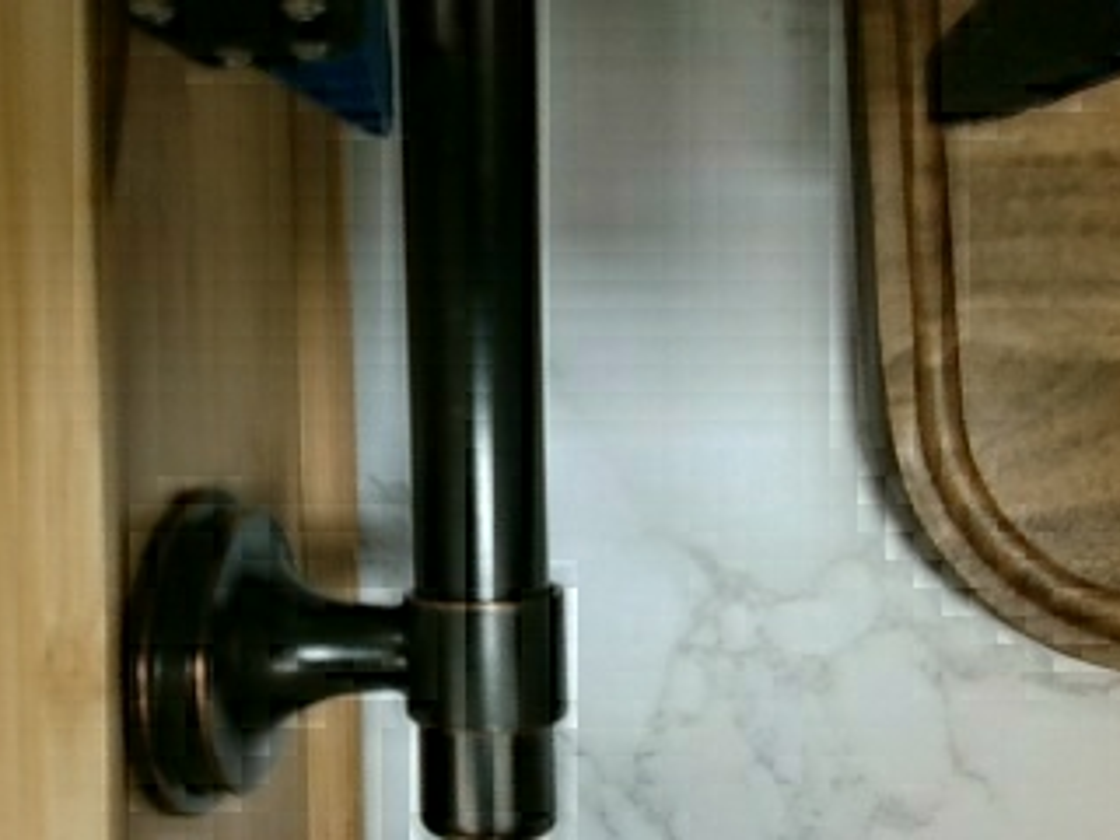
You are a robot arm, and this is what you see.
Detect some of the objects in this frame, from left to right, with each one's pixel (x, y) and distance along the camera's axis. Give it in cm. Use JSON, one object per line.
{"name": "dark bronze bar handle", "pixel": [225, 642], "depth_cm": 15.6}
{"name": "light wooden board", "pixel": [225, 285], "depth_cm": 18.9}

